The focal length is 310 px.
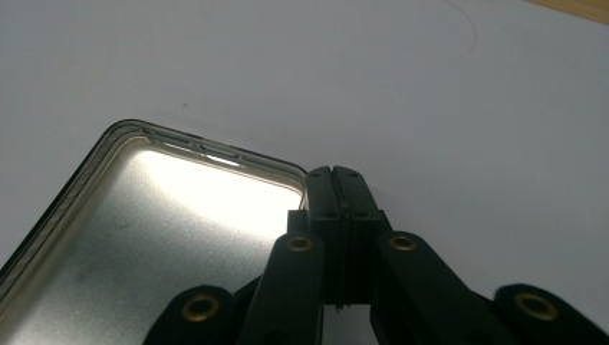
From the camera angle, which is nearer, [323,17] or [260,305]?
[260,305]

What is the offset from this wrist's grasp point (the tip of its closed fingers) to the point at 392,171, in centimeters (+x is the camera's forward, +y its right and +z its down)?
(1.2, 2.7, -0.7)

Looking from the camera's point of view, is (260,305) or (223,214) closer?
(260,305)

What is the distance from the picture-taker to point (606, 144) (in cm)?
13.7

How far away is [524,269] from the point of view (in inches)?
4.31

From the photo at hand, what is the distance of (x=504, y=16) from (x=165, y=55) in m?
0.18

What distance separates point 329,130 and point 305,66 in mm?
38

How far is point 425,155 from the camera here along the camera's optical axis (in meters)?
0.13

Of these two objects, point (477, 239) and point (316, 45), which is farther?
point (316, 45)

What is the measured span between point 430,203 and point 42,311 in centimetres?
13.4

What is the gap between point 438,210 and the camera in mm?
118

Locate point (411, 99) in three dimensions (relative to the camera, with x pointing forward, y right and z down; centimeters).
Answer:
(14.3, 4.9, -3.3)

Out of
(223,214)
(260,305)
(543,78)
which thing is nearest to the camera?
(260,305)

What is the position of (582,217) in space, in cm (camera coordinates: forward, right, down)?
(12.0, 10.8, 1.8)

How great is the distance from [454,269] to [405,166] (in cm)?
4.2

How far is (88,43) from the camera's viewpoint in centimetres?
14.8

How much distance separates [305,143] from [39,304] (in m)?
0.10

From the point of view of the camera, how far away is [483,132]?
13.7 cm

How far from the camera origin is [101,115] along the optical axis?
0.424 ft

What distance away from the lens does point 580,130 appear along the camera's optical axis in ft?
0.46

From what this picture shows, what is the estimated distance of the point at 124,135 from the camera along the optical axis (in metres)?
0.12

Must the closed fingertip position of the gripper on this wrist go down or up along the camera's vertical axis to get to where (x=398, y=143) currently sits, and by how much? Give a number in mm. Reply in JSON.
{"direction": "up", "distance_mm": 19}

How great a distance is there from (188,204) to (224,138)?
31 millimetres

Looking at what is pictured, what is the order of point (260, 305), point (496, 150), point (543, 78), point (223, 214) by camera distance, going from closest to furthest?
1. point (260, 305)
2. point (223, 214)
3. point (496, 150)
4. point (543, 78)

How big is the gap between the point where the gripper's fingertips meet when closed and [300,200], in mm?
11

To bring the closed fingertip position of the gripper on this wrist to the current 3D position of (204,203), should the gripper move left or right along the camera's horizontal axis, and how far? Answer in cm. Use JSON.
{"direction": "left", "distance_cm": 4.5}

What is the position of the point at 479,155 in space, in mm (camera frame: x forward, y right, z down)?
(131, 74, -7)
